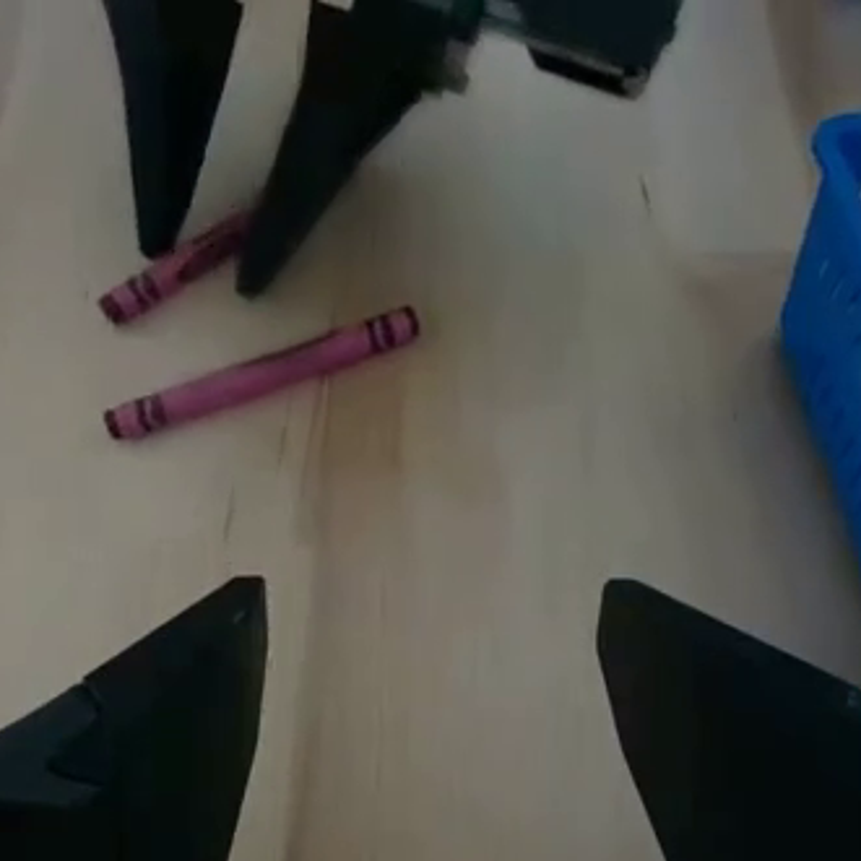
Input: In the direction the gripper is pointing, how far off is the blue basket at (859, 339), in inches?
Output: 2.9in from the fingertips.
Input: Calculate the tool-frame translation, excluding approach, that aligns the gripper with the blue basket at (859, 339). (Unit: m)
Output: To center the blue basket at (859, 339) on the tool axis, the gripper moves 0.091m to the right and 0.023m up.
